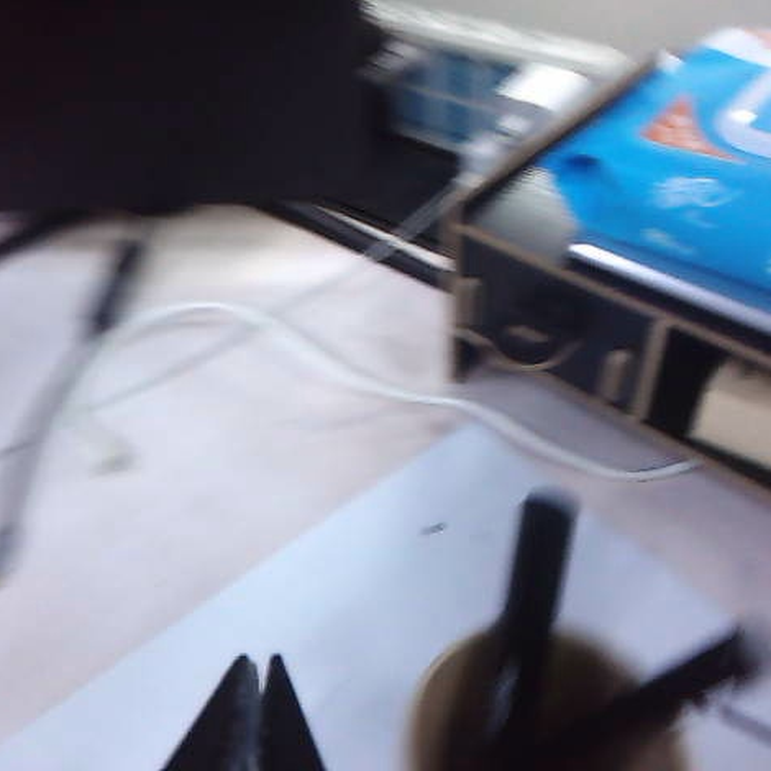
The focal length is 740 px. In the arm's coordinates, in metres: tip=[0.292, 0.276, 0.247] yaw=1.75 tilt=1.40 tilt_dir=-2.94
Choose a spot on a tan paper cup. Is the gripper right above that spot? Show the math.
Tan paper cup: at (547, 719)
Where the gripper would land: below the picture
Offset right in the picture: about 0.061 m
Offset up in the picture: about 0.060 m
Picture right, in the arm's axes = (cos(yaw), sin(yaw)) = (cos(1.75), sin(1.75)) = (-0.178, 0.984)
Picture up, in the arm's axes = (-sin(yaw), cos(yaw)) = (-0.984, -0.178)
Move = offset right * picture right + offset up * picture up = 0.061 * (-0.178, 0.984) + 0.060 * (-0.984, -0.178) = (-0.070, 0.049) m
Goal = tip + move = (0.292, 0.276) + (-0.070, 0.049) = (0.222, 0.325) m
Distance to move = sqrt((-0.070)^2 + 0.049^2) = 0.085 m
Lined up (within 0.02 m)? 0.085 >= 0.02, so no
